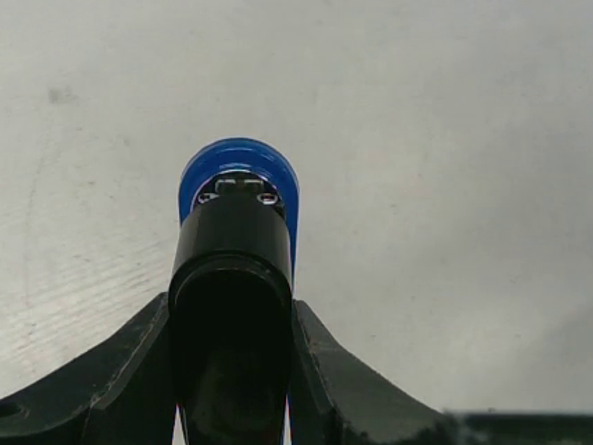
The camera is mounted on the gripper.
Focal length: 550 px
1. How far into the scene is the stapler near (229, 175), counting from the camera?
Around 16 cm
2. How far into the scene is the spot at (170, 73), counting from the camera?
Around 40 cm
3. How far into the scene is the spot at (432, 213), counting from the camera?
Around 43 cm
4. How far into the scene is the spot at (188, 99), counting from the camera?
Around 40 cm
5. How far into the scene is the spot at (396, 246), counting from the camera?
Around 42 cm
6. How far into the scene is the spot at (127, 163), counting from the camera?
Around 38 cm
